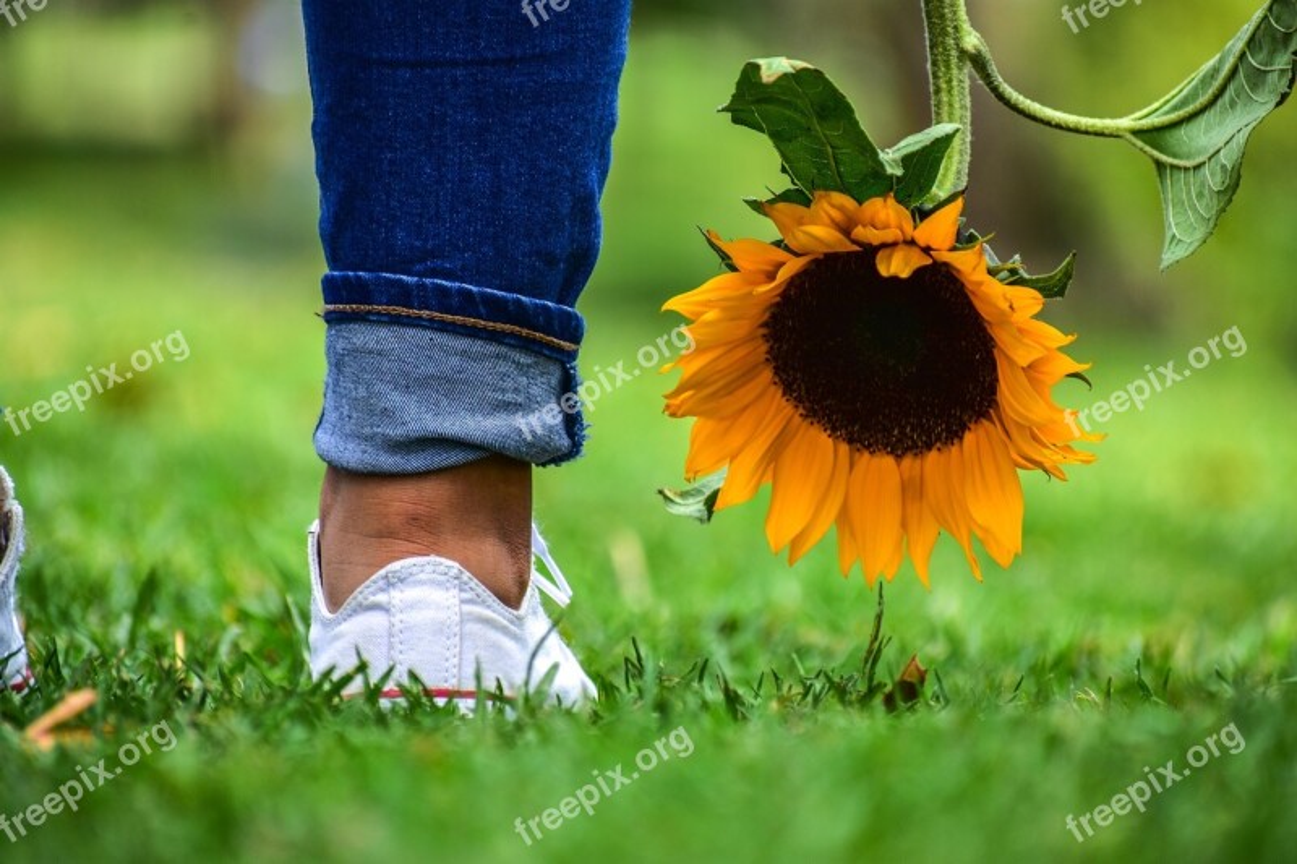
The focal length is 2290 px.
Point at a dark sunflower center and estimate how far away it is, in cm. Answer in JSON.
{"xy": [882, 354], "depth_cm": 80.6}
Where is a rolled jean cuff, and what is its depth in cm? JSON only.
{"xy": [445, 391], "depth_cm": 80.2}
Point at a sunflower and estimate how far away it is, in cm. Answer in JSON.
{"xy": [874, 384], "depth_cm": 81.2}
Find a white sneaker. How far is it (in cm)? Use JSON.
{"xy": [443, 636], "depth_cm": 81.0}
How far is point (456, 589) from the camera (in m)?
0.81
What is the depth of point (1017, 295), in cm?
76.0
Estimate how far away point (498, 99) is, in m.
0.79
